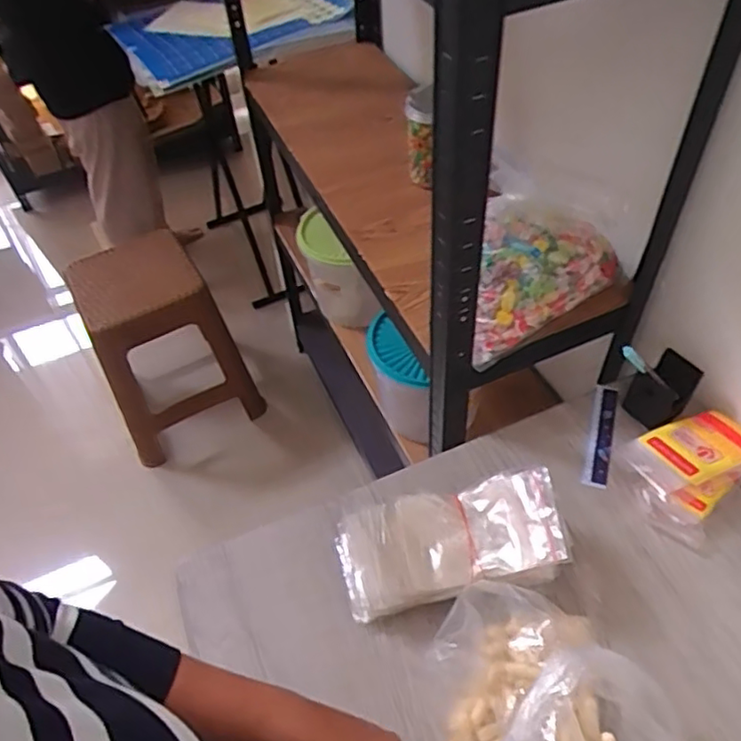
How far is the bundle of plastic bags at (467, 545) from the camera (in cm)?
67.5
